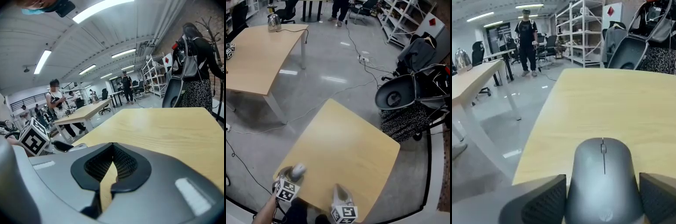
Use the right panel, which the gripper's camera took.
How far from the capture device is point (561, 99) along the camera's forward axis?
0.259 meters

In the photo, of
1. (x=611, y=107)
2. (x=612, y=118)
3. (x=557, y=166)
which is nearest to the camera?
(x=557, y=166)

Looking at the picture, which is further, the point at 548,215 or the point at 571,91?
the point at 571,91

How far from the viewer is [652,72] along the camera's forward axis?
1.356ft

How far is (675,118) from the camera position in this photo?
0.151 metres

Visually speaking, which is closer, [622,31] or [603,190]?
[603,190]

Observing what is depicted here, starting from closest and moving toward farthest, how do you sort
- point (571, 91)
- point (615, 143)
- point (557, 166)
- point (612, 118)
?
point (615, 143), point (557, 166), point (612, 118), point (571, 91)

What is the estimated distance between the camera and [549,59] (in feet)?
15.539

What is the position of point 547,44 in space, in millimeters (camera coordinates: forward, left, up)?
(3378, 601, 2074)

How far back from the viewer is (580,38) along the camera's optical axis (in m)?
3.494

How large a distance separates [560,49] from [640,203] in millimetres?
5651

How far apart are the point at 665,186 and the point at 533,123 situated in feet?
4.749

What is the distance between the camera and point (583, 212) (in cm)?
6.1

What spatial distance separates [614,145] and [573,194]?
0.056 m

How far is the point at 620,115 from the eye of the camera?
0.184 m

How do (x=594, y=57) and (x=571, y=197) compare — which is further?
(x=594, y=57)

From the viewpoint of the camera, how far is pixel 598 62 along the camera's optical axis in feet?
10.605

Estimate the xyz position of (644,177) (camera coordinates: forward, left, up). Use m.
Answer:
(0.063, -0.058, -0.051)

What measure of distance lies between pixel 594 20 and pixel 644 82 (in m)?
3.738

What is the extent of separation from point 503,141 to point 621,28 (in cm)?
226.7

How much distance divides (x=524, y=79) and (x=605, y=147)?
3150mm

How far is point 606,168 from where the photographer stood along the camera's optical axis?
81mm

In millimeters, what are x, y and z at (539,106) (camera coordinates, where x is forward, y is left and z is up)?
(1725, 364, 77)
